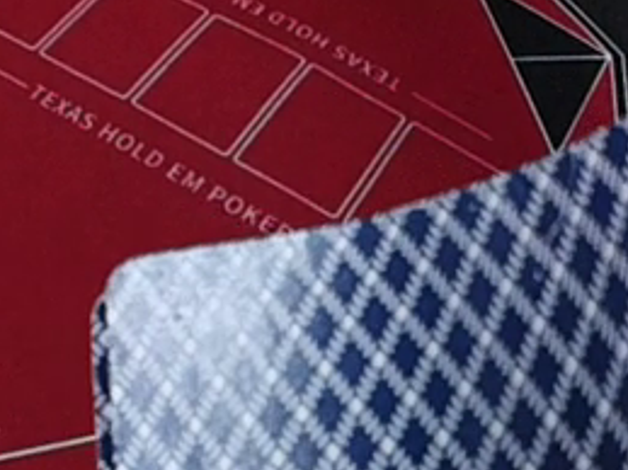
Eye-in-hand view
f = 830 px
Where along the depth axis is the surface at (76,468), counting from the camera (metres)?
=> Approximately 0.192 metres.
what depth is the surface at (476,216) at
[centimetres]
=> Approximately 5.6 centimetres.
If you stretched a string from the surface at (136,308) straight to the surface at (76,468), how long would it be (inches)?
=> Approximately 5.7 inches.
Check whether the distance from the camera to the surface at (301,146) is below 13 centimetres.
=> Nope.
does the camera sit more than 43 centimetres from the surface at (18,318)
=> Nope.
